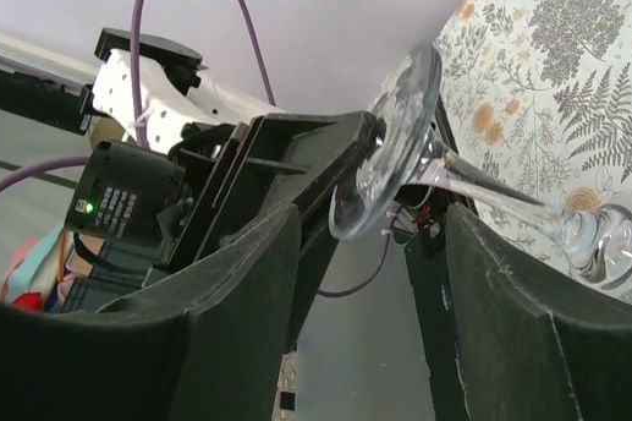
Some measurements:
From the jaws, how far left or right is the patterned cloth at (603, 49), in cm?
22.1 cm right
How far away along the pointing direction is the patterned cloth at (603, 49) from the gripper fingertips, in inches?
11.6 in
